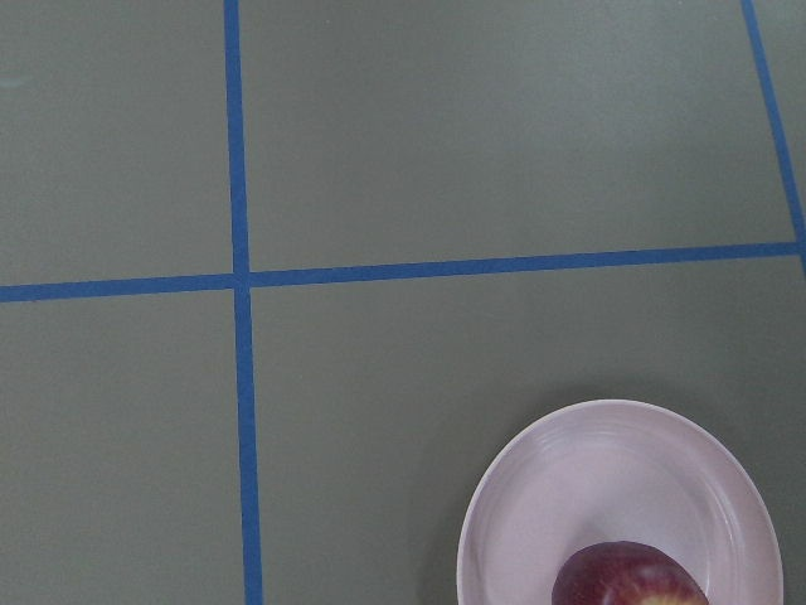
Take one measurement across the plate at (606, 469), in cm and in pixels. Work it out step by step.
Physical size ≈ 18.5 cm
Edges: (470, 502), (762, 502)
Size in the image = 762 − 470 = 292 px
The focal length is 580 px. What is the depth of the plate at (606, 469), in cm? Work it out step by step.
Depth = focal length × physical size / size in the image = 580 × 18.5 / 292 = 36.7 cm
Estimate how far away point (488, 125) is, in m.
0.419
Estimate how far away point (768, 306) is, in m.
0.417
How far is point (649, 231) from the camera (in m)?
0.417
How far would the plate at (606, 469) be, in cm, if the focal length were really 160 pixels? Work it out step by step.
Depth = focal length × physical size / size in the image = 160 × 18.5 / 292 = 10.1 cm
